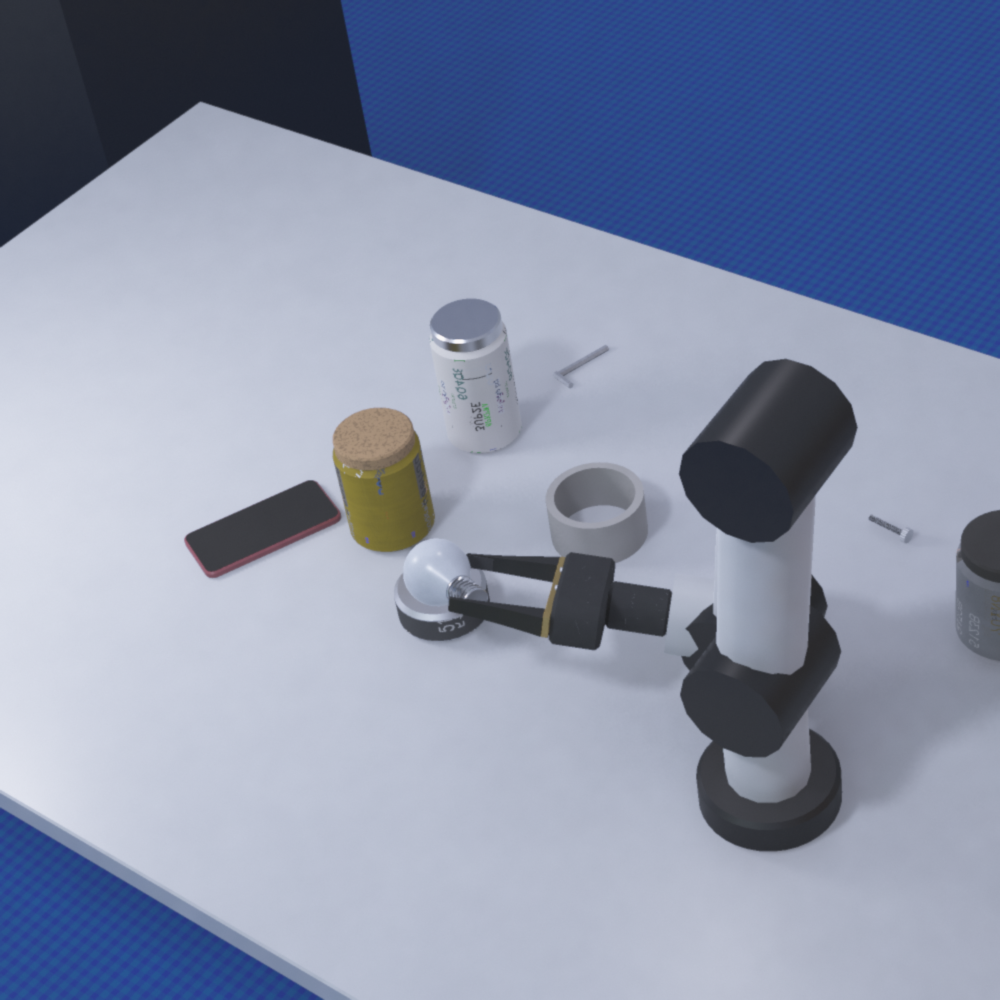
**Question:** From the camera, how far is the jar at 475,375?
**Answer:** 2.09 m.

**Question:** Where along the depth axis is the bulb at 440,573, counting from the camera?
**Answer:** 1.83 m.

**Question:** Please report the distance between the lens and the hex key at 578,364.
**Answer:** 2.24 m.

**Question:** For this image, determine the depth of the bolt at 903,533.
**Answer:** 1.98 m.

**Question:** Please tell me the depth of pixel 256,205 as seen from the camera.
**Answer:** 2.55 m.

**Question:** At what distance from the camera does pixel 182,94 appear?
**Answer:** 2.92 m.

